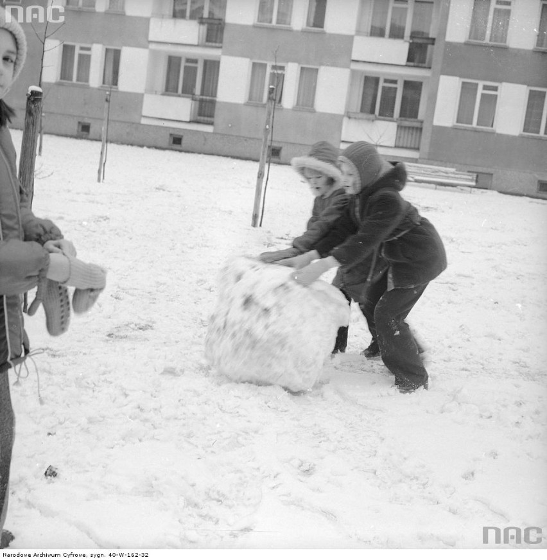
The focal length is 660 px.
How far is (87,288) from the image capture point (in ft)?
4.51

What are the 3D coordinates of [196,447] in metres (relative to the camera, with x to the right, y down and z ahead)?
(-0.25, 0.55, 2.15)

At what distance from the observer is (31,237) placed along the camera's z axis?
139cm

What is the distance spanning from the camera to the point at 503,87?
7.42 m

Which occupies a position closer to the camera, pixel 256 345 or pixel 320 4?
pixel 256 345

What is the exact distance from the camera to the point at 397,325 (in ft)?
9.04

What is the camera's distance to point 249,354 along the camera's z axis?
8.36 ft

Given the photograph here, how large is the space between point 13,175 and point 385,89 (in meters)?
7.01

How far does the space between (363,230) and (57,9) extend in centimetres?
202

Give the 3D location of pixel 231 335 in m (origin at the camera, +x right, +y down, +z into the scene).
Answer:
(-0.17, 0.22, 2.59)

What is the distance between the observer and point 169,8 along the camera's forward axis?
369cm

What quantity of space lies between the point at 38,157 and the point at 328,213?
8.35 ft

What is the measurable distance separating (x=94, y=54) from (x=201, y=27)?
68 cm

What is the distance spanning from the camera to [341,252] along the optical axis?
101 inches

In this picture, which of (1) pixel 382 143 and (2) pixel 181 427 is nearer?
(2) pixel 181 427

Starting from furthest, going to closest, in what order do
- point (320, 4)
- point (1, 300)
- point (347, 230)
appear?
point (320, 4) > point (347, 230) > point (1, 300)

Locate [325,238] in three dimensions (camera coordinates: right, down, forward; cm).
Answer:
(23, -18, 288)

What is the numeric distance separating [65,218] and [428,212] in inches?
137

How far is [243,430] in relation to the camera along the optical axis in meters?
2.28

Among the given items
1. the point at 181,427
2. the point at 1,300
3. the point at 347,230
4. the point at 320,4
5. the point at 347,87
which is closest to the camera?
the point at 1,300

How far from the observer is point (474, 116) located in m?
8.59

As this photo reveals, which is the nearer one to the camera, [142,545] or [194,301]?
[142,545]

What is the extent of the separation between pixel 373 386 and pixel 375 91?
5.36 m
